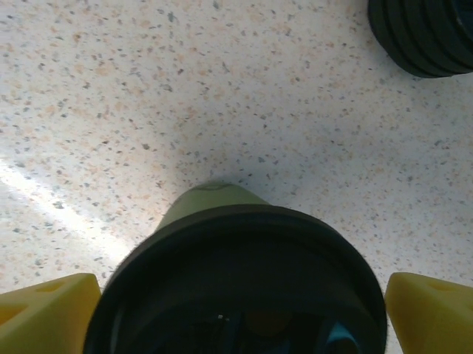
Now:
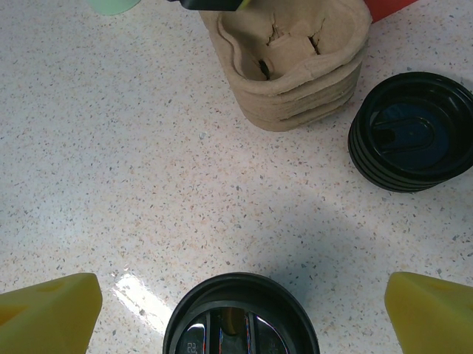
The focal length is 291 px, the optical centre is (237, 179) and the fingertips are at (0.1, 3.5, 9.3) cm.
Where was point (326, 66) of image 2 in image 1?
out of view
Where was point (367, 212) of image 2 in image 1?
[358, 95]
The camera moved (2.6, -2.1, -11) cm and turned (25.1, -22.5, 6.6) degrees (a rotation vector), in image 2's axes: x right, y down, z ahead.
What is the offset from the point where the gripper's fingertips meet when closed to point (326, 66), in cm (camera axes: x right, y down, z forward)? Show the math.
In image 1: out of view, so can't triangulate
Depth ≈ 18.7 cm
Right of the camera ≈ 5.8 cm
Down from the camera ≈ -7.4 cm
From the fingertips = (right, down, depth) − fingertips = (5.8, -7.4, 18.7) − (0.1, 3.5, 9.3) = (5.7, -10.9, 9.4) cm
Between the fingers? no
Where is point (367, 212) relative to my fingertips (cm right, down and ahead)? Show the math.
In image 1: (358, 95)
Lens distortion: small
With the camera's turn undone = (358, 95) rotated by (-25.1, 22.5, -6.6) degrees = (512, 197)
Parallax in x = 512 − 367 = 145 px
Pixels from centre = 512 − 237 = 275 px
Depth = (focal length × move right − pixels from centre × move ahead) ÷ parallax = (291 × 2.6 − 275 × (-11)) ÷ 145 = (756.6 − (-3025)) ÷ 145 = 3781.6 ÷ 145 = 26.1 cm
Right of the camera ≈ 11.8 cm
Down from the camera ≈ 2.9 cm
From the fingertips = (right, down, depth) − fingertips = (11.8, 2.9, 26.1) − (0.1, 3.5, 9.3) = (11.7, -0.6, 16.8) cm
Between the fingers? no
